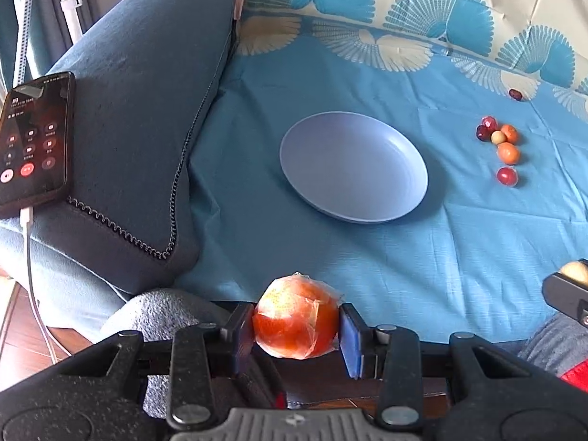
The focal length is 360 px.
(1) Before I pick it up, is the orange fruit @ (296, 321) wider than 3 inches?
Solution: No.
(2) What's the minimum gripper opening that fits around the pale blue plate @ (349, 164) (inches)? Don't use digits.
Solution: Eight inches.
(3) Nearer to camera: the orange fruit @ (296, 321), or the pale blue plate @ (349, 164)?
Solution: The orange fruit.
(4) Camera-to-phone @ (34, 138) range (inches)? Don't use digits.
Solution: Nine inches.
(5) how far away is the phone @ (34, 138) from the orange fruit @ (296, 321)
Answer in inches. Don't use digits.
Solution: Eleven inches.
